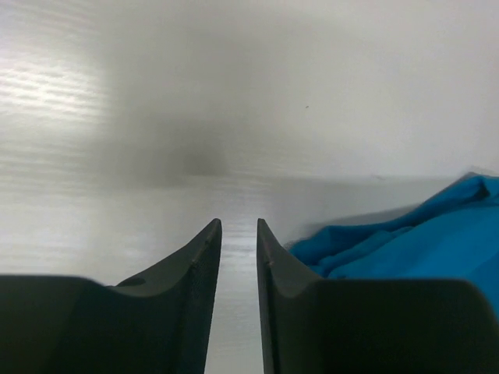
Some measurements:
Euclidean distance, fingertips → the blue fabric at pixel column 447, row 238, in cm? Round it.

16 cm

